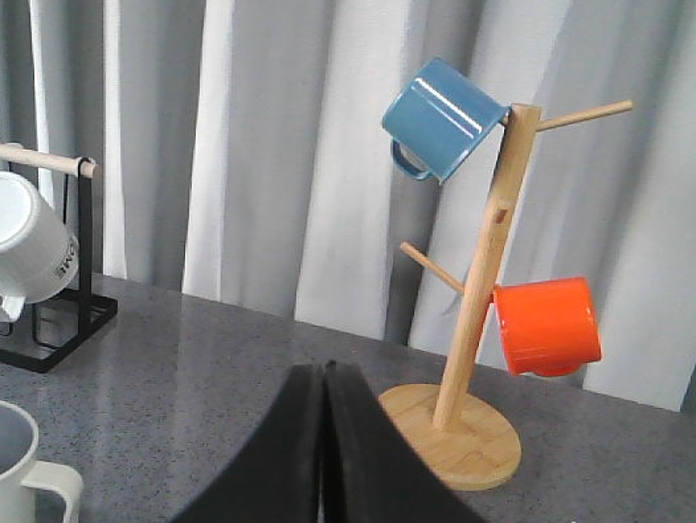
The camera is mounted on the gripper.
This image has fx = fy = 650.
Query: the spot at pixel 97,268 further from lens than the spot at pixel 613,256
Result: Yep
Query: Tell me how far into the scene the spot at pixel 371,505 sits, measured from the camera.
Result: 71 mm
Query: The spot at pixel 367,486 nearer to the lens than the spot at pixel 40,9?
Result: Yep
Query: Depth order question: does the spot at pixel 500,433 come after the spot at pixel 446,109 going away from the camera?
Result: Yep
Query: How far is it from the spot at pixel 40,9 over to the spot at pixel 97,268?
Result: 291 mm
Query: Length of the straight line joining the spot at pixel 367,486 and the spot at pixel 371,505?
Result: 4 mm
